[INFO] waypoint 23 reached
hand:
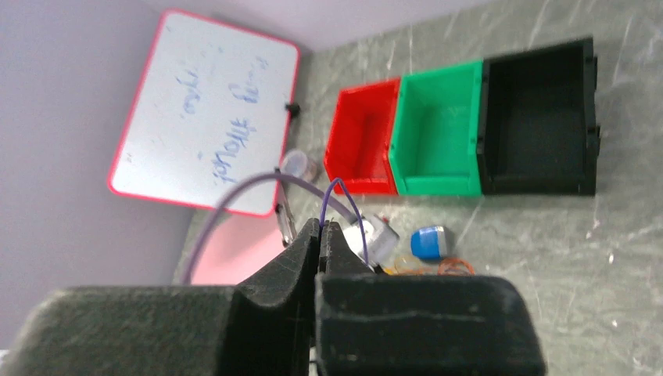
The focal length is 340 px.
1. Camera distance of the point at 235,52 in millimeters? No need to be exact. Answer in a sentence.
The range from the camera to the point at 235,52 is 742 mm.
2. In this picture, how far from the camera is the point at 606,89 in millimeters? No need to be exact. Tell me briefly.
The scene depth at the point at 606,89 is 433 mm.
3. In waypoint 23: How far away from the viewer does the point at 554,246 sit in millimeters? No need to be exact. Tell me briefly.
The depth of the point at 554,246 is 406 mm.
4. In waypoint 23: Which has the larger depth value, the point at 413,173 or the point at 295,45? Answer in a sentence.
Comparing how far the point at 413,173 and the point at 295,45 are from the camera, the farther is the point at 295,45.
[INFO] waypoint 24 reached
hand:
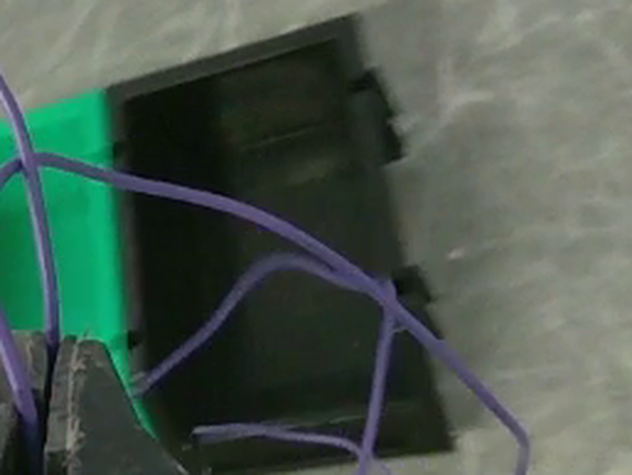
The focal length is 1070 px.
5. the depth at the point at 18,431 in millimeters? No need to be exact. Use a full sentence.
The distance between the camera and the point at 18,431 comes out to 100 mm.
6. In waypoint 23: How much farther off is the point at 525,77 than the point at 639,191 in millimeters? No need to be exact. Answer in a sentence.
The difference in camera distance, the point at 525,77 minus the point at 639,191, is 86 mm.
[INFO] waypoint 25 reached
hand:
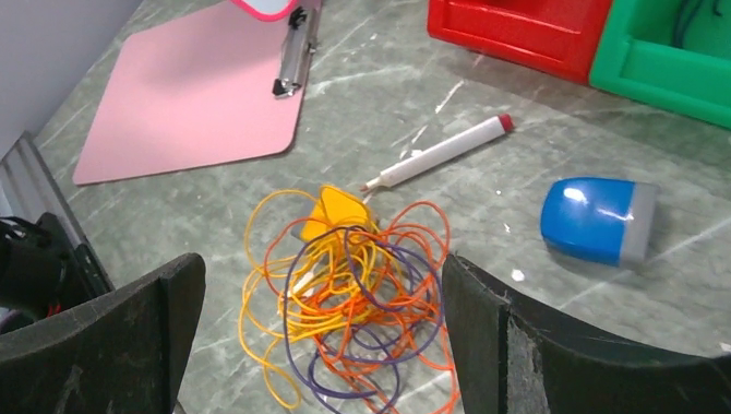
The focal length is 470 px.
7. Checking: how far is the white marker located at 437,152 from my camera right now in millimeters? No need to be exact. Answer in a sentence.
Measured from the camera, the white marker located at 437,152 is 324 mm away.
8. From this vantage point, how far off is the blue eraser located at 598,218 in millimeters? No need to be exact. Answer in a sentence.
In this image, the depth of the blue eraser located at 598,218 is roughly 252 mm.
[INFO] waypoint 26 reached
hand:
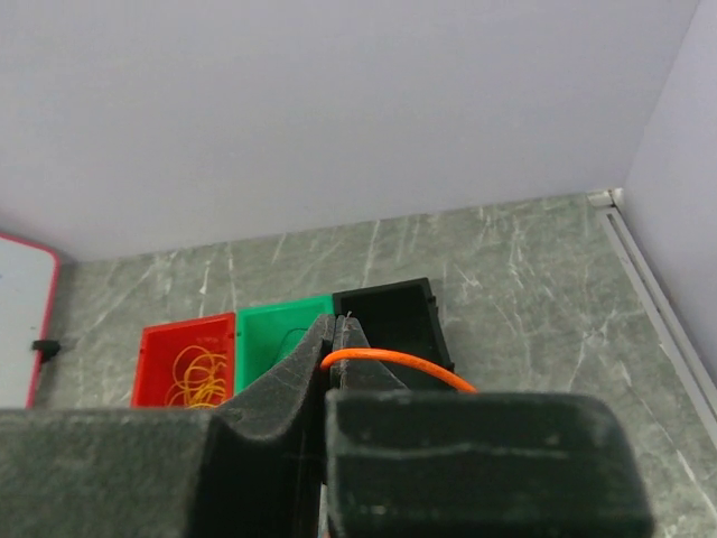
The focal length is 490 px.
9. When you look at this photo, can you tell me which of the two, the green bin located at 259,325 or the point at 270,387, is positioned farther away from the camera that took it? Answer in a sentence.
Depth comparison of the green bin located at 259,325 and the point at 270,387: the farther is the green bin located at 259,325.
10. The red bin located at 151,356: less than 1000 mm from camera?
Yes.
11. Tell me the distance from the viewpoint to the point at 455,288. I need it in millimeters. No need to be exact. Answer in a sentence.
The range from the camera to the point at 455,288 is 681 mm.
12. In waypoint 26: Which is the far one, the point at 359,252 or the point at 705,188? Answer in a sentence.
Checking the point at 359,252 against the point at 705,188, the farther from the camera turns out to be the point at 359,252.
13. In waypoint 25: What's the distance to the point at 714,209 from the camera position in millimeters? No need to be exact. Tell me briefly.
The point at 714,209 sits 251 mm from the camera.
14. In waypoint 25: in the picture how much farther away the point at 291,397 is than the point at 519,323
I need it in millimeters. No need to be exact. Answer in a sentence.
The additional distance from the camera to the point at 291,397, beyond the point at 519,323, is 222 mm.
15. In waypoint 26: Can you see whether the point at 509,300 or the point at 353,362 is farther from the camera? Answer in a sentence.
Comparing the point at 509,300 with the point at 353,362, the object at greater depth is the point at 509,300.
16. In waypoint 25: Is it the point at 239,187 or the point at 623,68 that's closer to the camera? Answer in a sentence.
Looking at the point at 239,187 and the point at 623,68, the camera sits closer to the point at 623,68.
